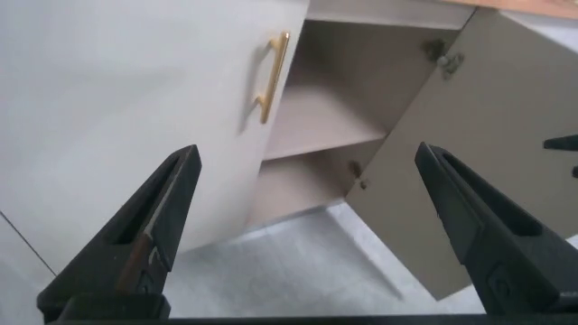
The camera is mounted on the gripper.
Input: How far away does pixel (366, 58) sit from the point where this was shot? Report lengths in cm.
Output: 72.2 cm
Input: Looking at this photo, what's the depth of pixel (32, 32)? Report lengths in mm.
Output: 238 mm
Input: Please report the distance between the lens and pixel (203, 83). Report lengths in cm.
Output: 36.1 cm
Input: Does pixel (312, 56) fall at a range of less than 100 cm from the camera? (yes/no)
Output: Yes
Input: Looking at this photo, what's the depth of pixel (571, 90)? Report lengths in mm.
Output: 454 mm
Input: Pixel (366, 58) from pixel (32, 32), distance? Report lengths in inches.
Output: 25.5 in
